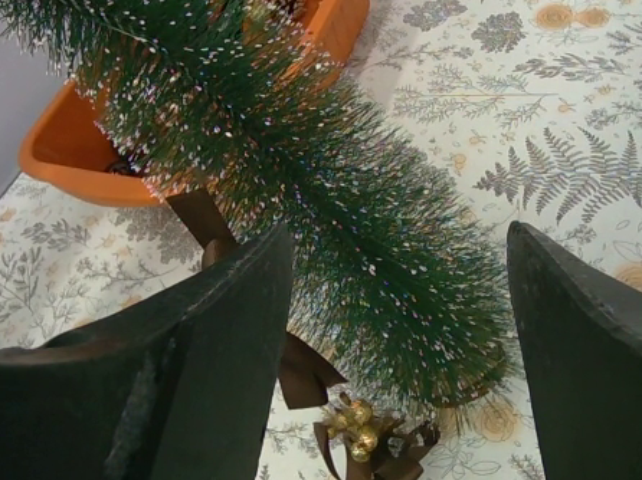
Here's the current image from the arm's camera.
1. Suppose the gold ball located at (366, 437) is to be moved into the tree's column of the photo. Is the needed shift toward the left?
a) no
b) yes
b)
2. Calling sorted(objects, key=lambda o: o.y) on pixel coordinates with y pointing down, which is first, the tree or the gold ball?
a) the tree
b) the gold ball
a)
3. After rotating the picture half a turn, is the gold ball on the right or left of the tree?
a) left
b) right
a)
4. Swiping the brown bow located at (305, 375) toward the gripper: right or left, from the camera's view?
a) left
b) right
b)
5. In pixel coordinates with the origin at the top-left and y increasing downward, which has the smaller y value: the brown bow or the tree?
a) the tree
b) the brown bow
a)
